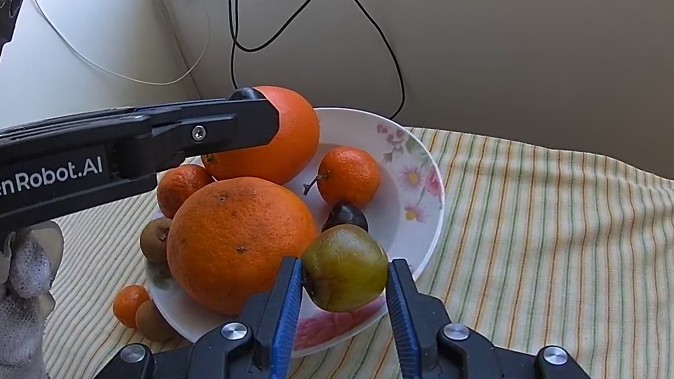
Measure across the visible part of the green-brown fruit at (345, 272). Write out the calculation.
True size ≈ 3.0 cm
Edge pixels: (325, 231), (362, 305)
Size in the image = √((362 − 325)² + (305 − 231)²) = 83 px
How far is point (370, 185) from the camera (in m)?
0.187
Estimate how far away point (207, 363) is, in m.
0.062
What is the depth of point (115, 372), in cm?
5.4
